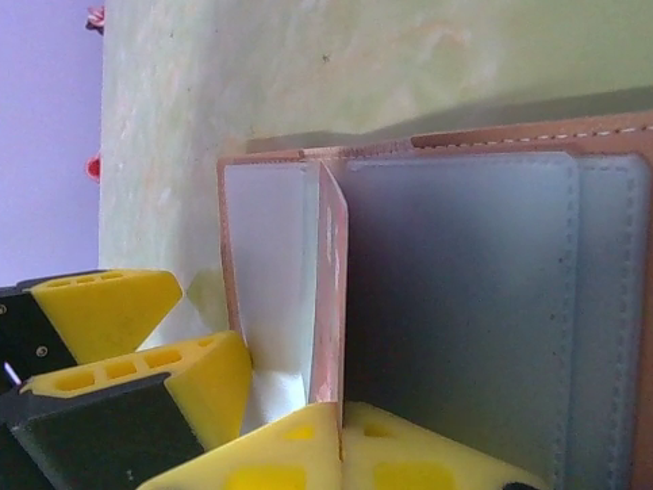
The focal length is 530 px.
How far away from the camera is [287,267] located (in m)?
0.149

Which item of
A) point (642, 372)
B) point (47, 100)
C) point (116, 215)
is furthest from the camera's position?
point (47, 100)

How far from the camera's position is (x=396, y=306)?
4.31 inches

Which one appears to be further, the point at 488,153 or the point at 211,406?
the point at 211,406

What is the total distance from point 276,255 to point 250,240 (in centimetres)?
1.9

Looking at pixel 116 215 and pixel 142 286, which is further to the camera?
pixel 116 215

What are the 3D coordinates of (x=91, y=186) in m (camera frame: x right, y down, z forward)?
(-0.283, -0.071, 0.631)

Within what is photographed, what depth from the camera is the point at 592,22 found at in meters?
0.073

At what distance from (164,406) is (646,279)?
0.117 m

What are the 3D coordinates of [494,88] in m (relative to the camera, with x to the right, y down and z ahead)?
(0.029, -0.027, 0.090)

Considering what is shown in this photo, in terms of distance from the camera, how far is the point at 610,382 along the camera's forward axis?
7.0 centimetres

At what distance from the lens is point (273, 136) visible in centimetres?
17.0

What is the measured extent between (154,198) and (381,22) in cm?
23.9

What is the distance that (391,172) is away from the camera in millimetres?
108

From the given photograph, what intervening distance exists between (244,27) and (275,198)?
81 mm

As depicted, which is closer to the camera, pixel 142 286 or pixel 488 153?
pixel 488 153

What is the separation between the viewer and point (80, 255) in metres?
0.630

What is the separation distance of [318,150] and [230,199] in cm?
5.6

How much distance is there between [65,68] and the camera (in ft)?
1.993

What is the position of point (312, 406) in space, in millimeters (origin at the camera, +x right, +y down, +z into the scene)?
(-2, 27, 90)

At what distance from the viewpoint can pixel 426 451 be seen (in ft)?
0.242

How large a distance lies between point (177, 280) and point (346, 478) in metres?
0.222

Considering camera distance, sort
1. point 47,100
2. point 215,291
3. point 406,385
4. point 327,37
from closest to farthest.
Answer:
1. point 406,385
2. point 327,37
3. point 215,291
4. point 47,100
